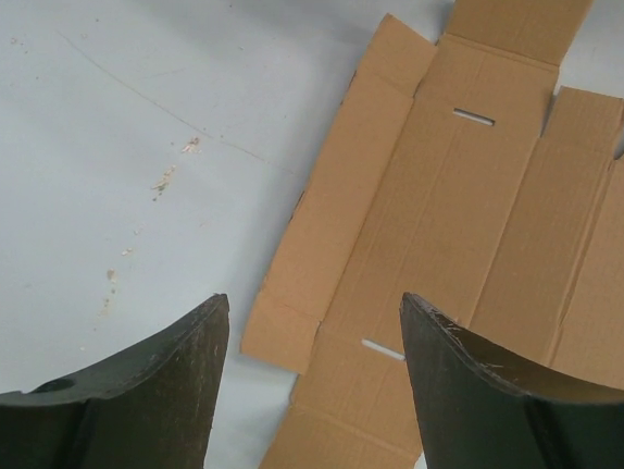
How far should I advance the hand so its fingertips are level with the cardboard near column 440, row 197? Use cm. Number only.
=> 13.1
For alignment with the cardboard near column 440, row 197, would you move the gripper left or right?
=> right
